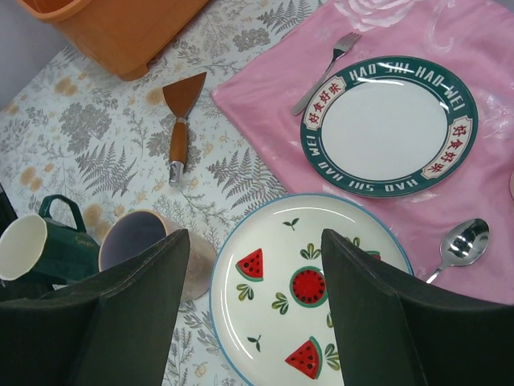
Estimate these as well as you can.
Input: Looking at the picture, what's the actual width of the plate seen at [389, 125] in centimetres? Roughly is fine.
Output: 20
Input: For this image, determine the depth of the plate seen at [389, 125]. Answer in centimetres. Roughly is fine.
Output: 39
